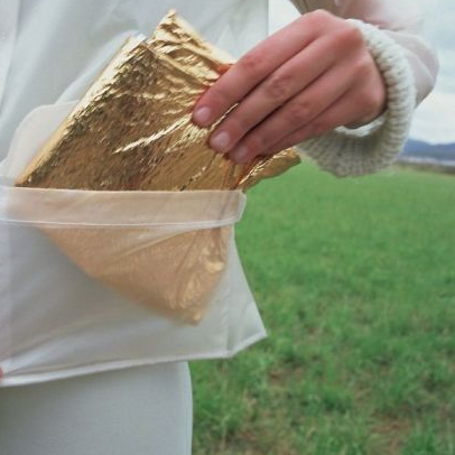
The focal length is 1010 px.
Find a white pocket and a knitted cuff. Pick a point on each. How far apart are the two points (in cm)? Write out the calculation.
White pocket: at (112, 277), depth ≈ 65.0 cm
Knitted cuff: at (387, 124), depth ≈ 68.3 cm
Difference in the image plane ≈ 20.9 cm
Depth difference = 68.3 − 65.0 = 3.3 cm
Straight-line distance = √(difference in the image plane² + depth difference²) = √(20.9² + 3.3²) = 21.2 cm
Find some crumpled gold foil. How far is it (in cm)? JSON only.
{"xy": [148, 159], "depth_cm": 63.4}
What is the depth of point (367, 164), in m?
0.720
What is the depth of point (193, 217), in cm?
66.5
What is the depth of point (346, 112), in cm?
63.4
